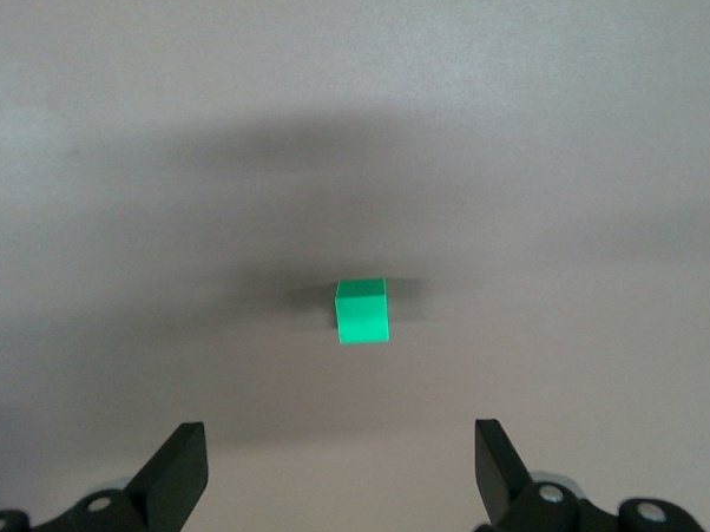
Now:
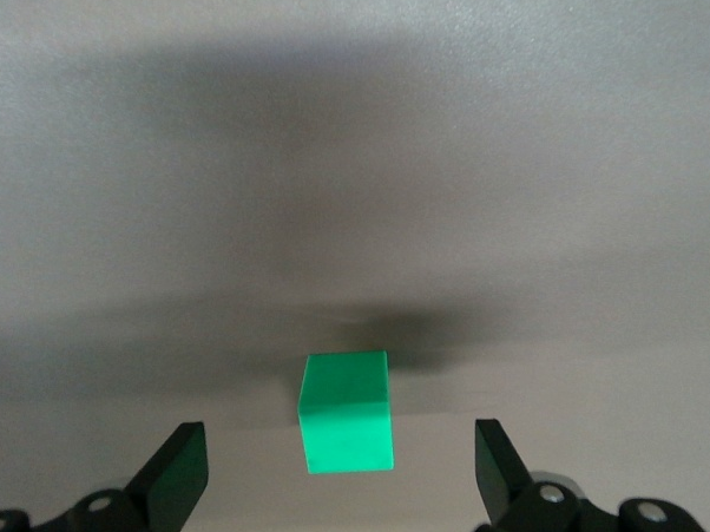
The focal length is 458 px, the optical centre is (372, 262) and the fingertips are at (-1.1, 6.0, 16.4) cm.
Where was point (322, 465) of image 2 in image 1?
[348, 337]
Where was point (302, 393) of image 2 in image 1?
[336, 295]
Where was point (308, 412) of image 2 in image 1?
[342, 297]
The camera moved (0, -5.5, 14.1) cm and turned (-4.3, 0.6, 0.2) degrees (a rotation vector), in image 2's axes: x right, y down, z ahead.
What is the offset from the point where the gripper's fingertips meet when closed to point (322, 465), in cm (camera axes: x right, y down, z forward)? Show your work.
In image 1: (348, 337)
Lens distortion: small
Without the rotation = (348, 337) rotated by (4.3, -0.6, -0.2) degrees = (344, 302)
Shift in y = 302 - 465 = -163 px
Pixels from centre = 302 - 262 = 40 px
Depth = (focal length * move down - pixels from centre * move ahead) / shift = (458 * (-5.5) - 40 * 14.1) / (-163) = (-2519 - 564) / (-163) = -3083 / (-163) = 18.9 cm
Right of the camera = (x - centre x) * depth / focal length = (322 - 372) * 18.9 / 458 = -2.1 cm
Down from the camera = (y - centre y) * depth / focal length = (465 - 262) * 18.9 / 458 = 8.4 cm
Offset = (right, down, depth) - fingertips = (-2.1, 8.4, 18.9) - (-1.1, 6.0, 16.4) = (-1.0, 2.4, 2.5) cm
Between the fingers? no
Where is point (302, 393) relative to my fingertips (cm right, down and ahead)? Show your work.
In image 1: (336, 295)
Lens distortion: small
Without the rotation = (336, 295) rotated by (4.3, -0.6, -0.2) degrees = (331, 261)
Shift in y = 261 - 393 = -132 px
Pixels from centre = 261 - 262 = -1 px
Depth = (focal length * move down - pixels from centre * move ahead) / shift = (458 * (-5.5) - (-1) * 14.1) / (-132) = (-2519 - (-14.1)) / (-132) = -2504.9 / (-132) = 19.0 cm
Right of the camera = (x - centre x) * depth / focal length = (302 - 372) * 19.0 / 458 = -2.9 cm
Down from the camera = (y - centre y) * depth / focal length = (393 - 262) * 19.0 / 458 = 5.4 cm
Offset = (right, down, depth) - fingertips = (-2.9, 5.4, 19.0) - (-1.1, 6.0, 16.4) = (-1.8, -0.6, 2.6) cm
Between the fingers? no
